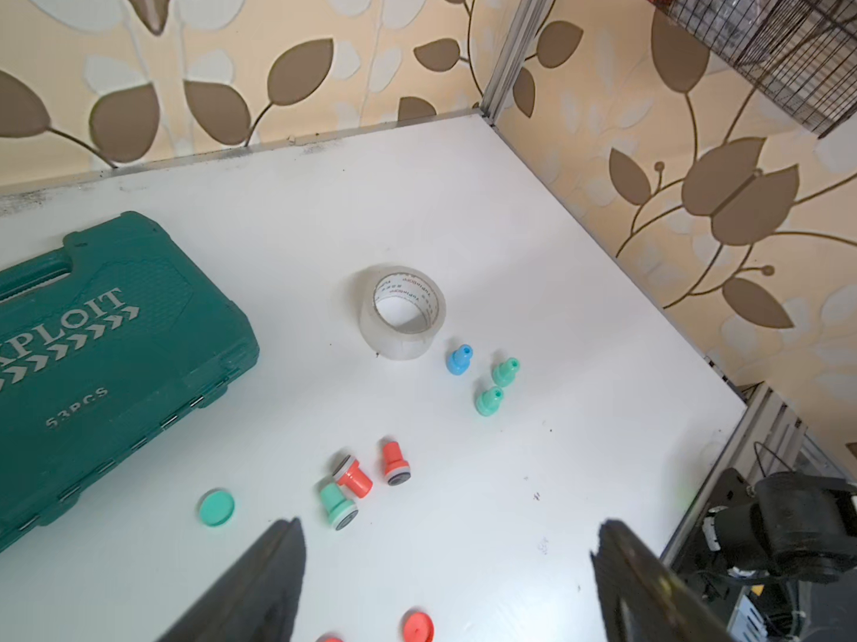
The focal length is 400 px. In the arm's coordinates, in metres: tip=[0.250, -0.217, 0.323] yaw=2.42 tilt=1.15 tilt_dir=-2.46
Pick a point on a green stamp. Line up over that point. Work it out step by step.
Green stamp: pixel (338, 505)
Where the gripper would land: (327, 610)
Error right in the picture ≈ -0.005 m (measured in the arm's xy plane; from this camera angle, the point appears right of the landing spot)
Error up in the picture ≈ 0.071 m
Picture right, in the arm's axes = (cos(yaw), sin(yaw)) = (cos(2.42), sin(2.42)) = (-0.751, 0.661)
Picture up, in the arm's axes = (-sin(yaw), cos(yaw)) = (-0.661, -0.751)
Move = error right × picture right + error up × picture up = -0.005 × (-0.751, 0.661) + 0.071 × (-0.661, -0.751) = (-0.043, -0.057) m
Goal = tip + move = (0.250, -0.217) + (-0.043, -0.057) = (0.207, -0.274) m
Length of the move = √((-0.043)² + (-0.057)²) = 0.071 m
Lined up before moving (within 0.02 m)? 0.071 ≥ 0.02, so no
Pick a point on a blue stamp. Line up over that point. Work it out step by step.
Blue stamp: pixel (460, 360)
Where the gripper would land: (327, 610)
Error right in the picture ≈ 0.109 m
Error up in the picture ≈ 0.226 m
Picture right, in the arm's axes = (cos(yaw), sin(yaw)) = (cos(2.42), sin(2.42)) = (-0.751, 0.661)
Picture up, in the arm's axes = (-sin(yaw), cos(yaw)) = (-0.661, -0.751)
Move = error right × picture right + error up × picture up = 0.109 × (-0.751, 0.661) + 0.226 × (-0.661, -0.751) = (-0.231, -0.098) m
Goal = tip + move = (0.250, -0.217) + (-0.231, -0.098) = (0.019, -0.315) m
Length of the move = √((-0.231)² + (-0.098)²) = 0.251 m
Lined up before moving (within 0.02 m)? 0.251 ≥ 0.02, so no
